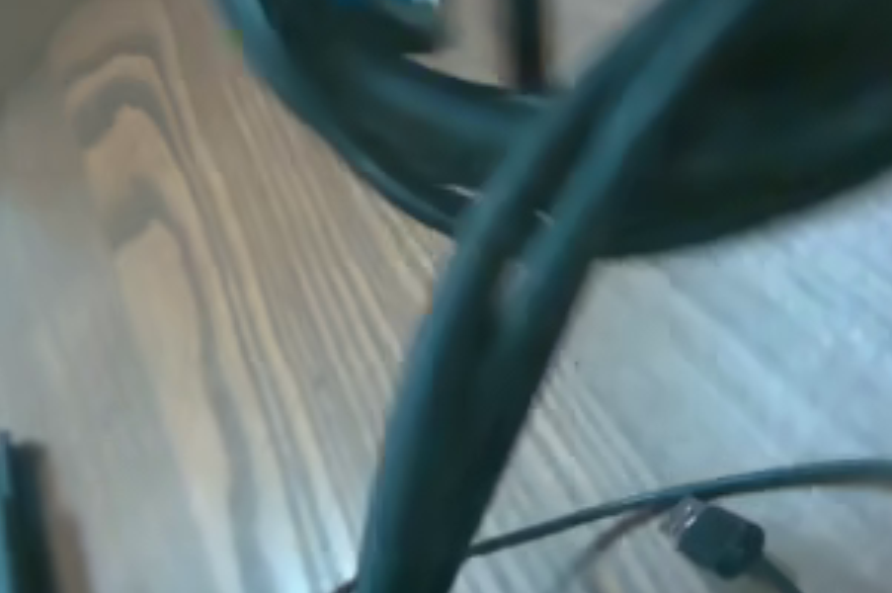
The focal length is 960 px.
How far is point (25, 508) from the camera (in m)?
0.440
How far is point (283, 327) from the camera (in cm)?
38.9
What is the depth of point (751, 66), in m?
0.066
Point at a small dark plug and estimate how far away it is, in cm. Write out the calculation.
Pixel: (718, 535)
Endpoints: (669, 516), (756, 560)
Span in pixels = √((756 - 669)² + (560 - 516)²) = 97 px
Actual span ≈ 2.4 cm
Depth = focal length × actual span / span in pixels = 960 × 2.4 / 97 = 23.8 cm
